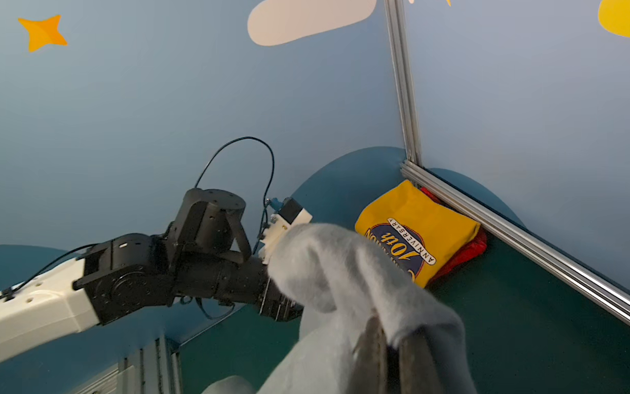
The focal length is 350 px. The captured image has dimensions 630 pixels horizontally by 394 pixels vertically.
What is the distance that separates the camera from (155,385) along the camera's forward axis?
832 mm

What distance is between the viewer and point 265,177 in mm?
840

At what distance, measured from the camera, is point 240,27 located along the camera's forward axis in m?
0.686

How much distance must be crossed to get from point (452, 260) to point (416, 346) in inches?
28.51

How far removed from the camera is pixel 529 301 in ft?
2.191

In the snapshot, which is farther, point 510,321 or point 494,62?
point 510,321

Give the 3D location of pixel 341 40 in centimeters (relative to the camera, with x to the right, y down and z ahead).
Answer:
(6.2, -33.8, 76.1)

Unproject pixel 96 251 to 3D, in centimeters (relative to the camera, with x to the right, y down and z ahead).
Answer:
(-23.4, 5.1, 45.2)

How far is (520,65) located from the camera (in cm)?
51.9

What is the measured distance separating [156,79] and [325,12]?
1.163ft

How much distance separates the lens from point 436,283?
0.771 m

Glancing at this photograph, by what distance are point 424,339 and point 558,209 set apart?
25.96 inches

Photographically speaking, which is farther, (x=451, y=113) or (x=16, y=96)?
(x=451, y=113)

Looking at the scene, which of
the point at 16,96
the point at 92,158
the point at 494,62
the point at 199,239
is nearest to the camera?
the point at 199,239

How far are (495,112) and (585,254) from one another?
0.976ft

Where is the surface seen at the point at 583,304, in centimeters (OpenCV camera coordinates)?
(52.6, 20.2, 62.3)

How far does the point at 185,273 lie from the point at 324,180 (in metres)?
0.481

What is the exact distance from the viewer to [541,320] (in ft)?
2.077

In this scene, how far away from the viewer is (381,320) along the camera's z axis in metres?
0.088

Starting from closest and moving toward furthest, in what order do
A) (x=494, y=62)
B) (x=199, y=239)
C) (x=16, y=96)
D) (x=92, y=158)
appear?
(x=199, y=239) < (x=494, y=62) < (x=16, y=96) < (x=92, y=158)

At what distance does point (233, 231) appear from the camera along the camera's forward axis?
1.560 feet

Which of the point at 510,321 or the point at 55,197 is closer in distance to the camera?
the point at 510,321

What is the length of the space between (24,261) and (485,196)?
2.968 feet
